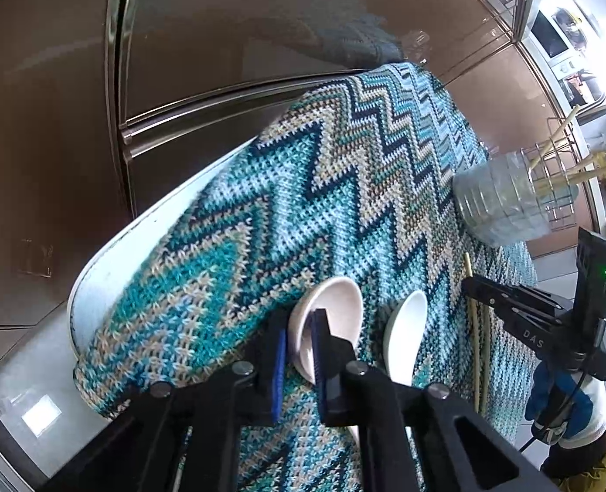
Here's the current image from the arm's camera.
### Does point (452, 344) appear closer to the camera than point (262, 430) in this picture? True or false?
false

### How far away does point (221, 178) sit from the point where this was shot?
12.6 cm from the camera.

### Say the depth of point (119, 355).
It's roughly 7.9 cm from the lens.

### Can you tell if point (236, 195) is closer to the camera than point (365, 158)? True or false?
true

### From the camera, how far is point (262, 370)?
It's roughly 8.1 cm from the lens.

